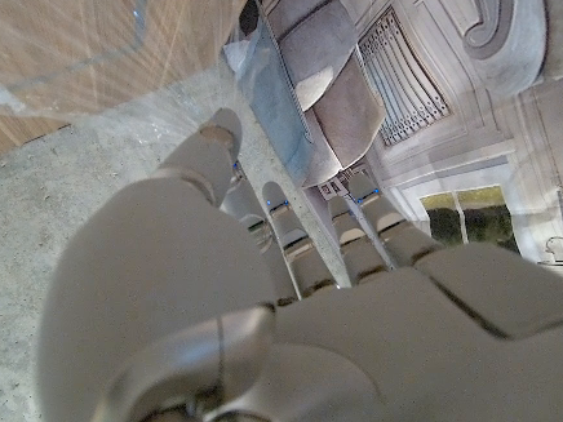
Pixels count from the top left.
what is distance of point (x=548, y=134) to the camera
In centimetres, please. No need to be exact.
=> It's about 38 centimetres away.
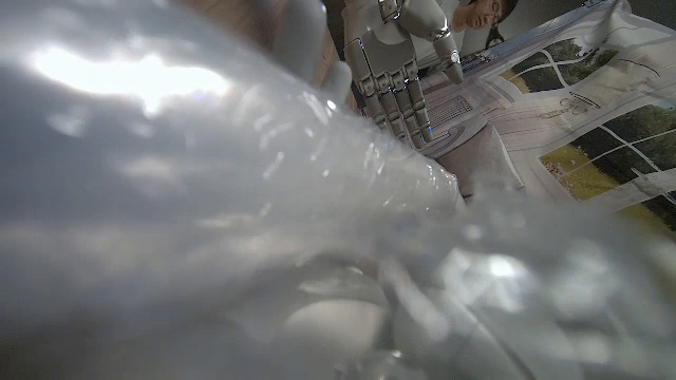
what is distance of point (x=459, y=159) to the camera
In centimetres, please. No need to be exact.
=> It's about 64 centimetres away.
